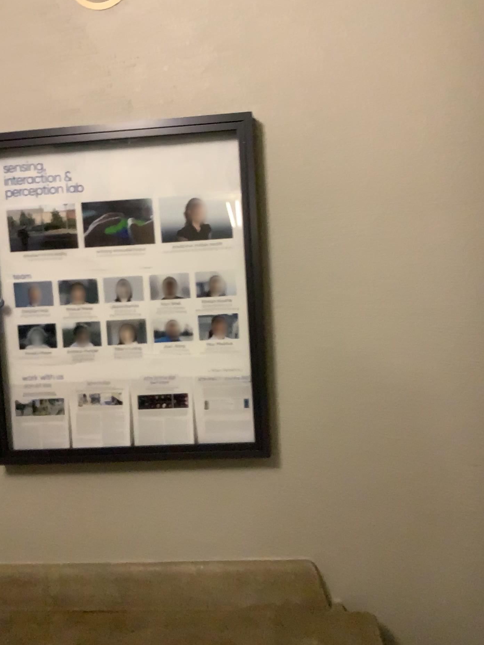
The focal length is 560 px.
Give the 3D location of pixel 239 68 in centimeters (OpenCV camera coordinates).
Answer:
(-1, -82, 180)

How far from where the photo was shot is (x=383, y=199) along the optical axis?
1.79 metres

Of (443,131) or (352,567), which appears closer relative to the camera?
(443,131)

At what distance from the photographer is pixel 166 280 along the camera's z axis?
74.3 inches

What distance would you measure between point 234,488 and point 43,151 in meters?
1.32

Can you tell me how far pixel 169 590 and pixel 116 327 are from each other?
0.91 meters

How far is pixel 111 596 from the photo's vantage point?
6.40 ft

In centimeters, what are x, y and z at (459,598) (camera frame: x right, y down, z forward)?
(72, 91, 186)

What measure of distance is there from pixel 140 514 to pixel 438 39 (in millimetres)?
1840

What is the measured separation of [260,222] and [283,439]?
72 cm

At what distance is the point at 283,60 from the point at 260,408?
1.12 meters

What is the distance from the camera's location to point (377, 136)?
178 cm

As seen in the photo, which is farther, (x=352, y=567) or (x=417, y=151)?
(x=352, y=567)

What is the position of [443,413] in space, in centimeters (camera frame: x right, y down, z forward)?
(65, 29, 183)

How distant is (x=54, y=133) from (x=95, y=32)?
360 mm

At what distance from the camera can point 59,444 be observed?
196 cm

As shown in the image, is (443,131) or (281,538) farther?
(281,538)

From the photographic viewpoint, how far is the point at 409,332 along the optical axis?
182 cm

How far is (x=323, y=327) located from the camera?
1849 millimetres

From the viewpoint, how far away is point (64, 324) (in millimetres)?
1938

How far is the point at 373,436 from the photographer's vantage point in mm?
1859
